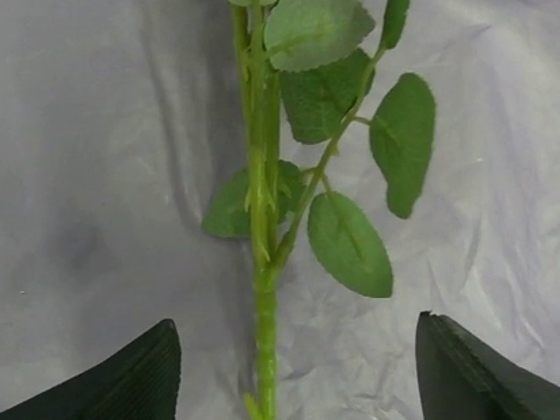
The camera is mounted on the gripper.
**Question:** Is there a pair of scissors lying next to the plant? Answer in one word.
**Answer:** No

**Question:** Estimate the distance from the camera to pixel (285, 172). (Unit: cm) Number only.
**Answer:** 15.4

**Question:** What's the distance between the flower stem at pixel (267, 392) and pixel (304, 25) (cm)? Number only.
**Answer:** 10.2

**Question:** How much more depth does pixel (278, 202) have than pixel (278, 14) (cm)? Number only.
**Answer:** 2.1

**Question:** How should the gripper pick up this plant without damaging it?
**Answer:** Grip it gently by the bare lower part of the stem, keeping clear of the leaves.

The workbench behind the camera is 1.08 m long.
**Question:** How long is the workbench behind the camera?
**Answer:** The workbench behind the camera is 1.08 m long.

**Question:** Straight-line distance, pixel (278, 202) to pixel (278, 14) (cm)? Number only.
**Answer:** 4.7

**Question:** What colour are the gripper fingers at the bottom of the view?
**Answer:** Black or dark grey

